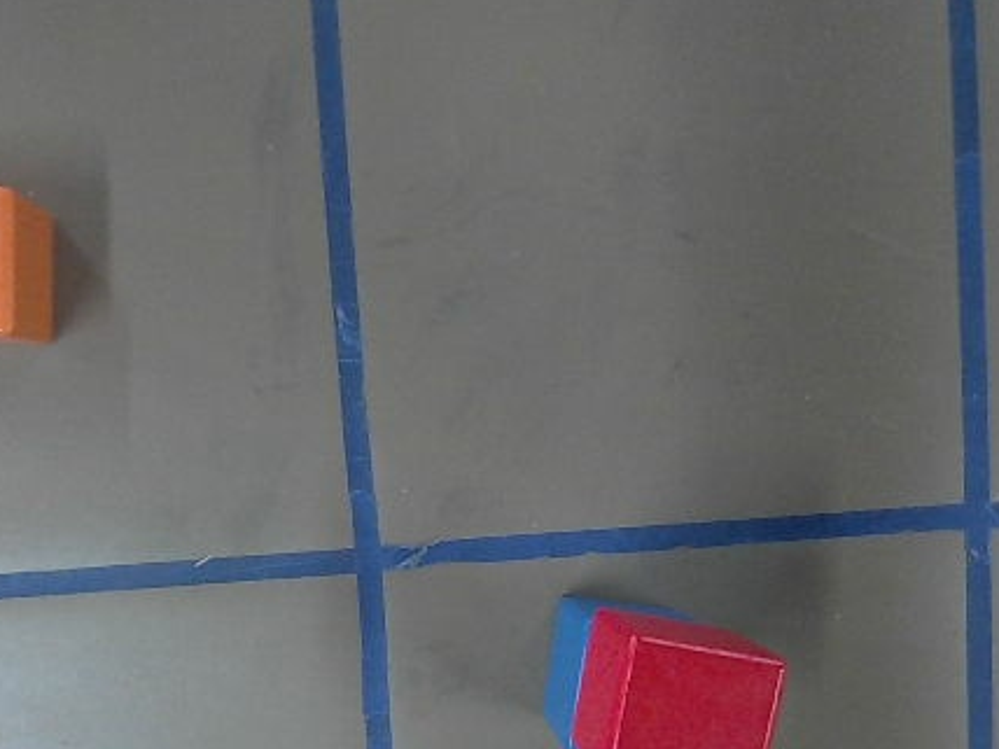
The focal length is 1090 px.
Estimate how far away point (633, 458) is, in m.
0.41
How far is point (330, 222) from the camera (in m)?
0.41
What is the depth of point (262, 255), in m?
0.41
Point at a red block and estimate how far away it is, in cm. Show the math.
Location: (675, 719)
Endpoints: (582, 692), (773, 726)
Size in pixels = √((773 - 582)² + (726 - 692)²) = 194 px
True size ≈ 6.0 cm
Depth = focal length · true size / size in pixels = 1090 · 6.0 / 194 = 33.7 cm
